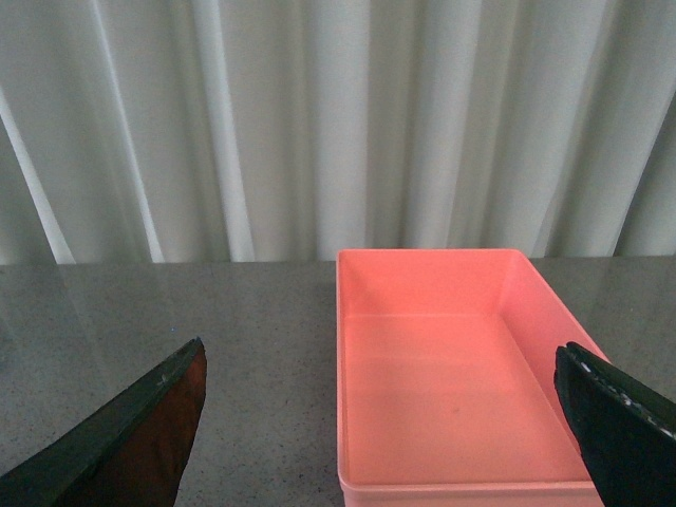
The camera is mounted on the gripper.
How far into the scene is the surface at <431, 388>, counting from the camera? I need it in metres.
0.466
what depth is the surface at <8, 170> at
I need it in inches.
25.9
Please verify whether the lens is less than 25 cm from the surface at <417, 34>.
no
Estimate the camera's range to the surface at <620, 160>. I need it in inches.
25.0
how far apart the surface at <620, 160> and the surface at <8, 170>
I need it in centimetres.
95.1
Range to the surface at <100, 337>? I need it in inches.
21.7
